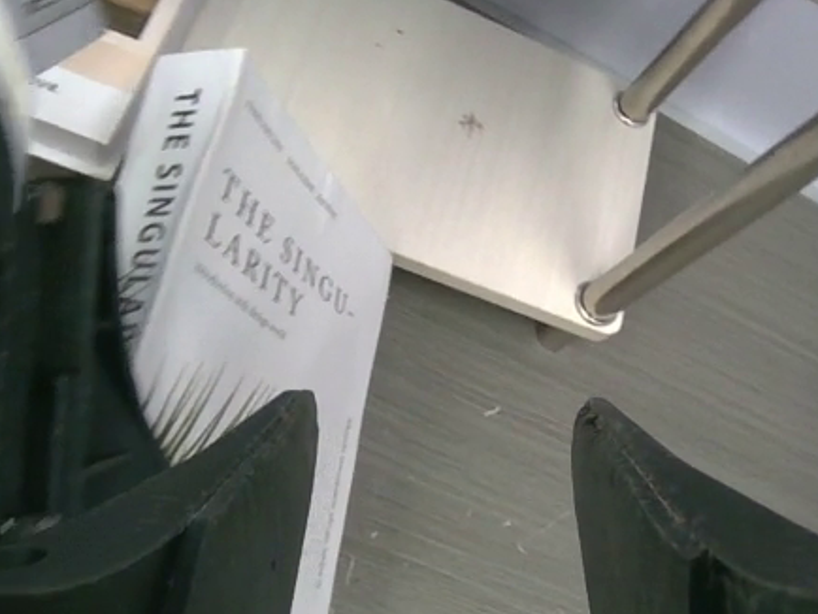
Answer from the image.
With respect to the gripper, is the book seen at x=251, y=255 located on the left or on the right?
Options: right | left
left
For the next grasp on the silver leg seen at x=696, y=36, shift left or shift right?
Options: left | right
right
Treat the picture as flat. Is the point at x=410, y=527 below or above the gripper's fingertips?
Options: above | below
below
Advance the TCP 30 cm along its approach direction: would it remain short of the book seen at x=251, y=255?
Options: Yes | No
No
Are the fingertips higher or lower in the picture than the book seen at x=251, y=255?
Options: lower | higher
lower
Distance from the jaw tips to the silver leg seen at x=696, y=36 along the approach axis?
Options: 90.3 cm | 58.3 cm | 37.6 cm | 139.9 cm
37.6 cm
